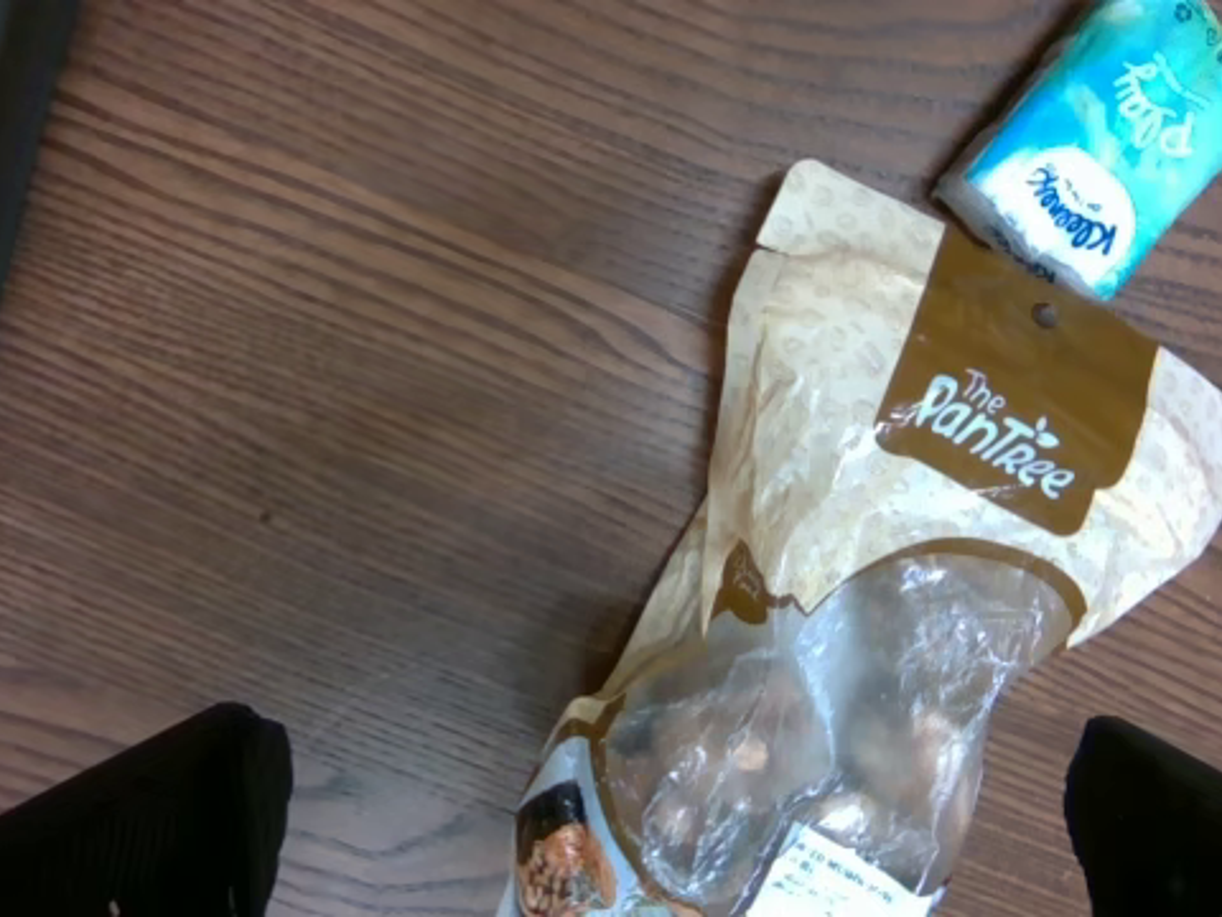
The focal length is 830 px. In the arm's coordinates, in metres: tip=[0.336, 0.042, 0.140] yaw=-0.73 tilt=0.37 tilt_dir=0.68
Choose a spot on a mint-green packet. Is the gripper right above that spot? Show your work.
Mint-green packet: pixel (1078, 179)
Spot straight below the gripper: (634, 532)
Offset right in the picture ≈ 0.112 m
Offset up in the picture ≈ 0.096 m
Picture right, in the arm's axes = (cos(yaw), sin(yaw)) = (cos(-0.73), sin(-0.73)) = (0.745, -0.667)
Picture up, in the arm's axes = (-sin(yaw), cos(yaw)) = (0.667, 0.745)
Move = offset right × picture right + offset up × picture up = 0.112 × (0.745, -0.667) + 0.096 × (0.667, 0.745) = (0.147, -0.003) m
Target = tip + move = (0.336, 0.042) + (0.147, -0.003) = (0.483, 0.039) m
Length of the move = √(0.147² + (-0.003)²) = 0.147 m
Lined up (within 0.02 m)? 0.147 ≥ 0.02, so no
